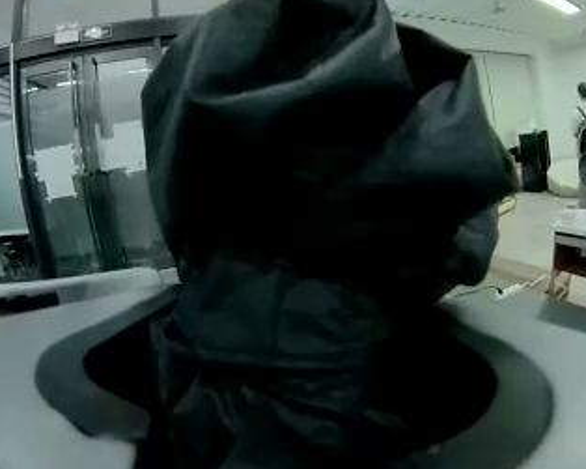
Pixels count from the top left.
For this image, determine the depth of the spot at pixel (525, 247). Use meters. Around 2.539 m.
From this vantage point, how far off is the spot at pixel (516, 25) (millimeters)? 2922 mm, roughly.
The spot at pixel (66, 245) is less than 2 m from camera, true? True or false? False
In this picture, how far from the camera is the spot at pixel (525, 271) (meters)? That's 2.137 m.
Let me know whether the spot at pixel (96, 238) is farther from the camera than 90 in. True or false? True
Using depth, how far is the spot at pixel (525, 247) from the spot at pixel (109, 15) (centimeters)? 518.8 cm
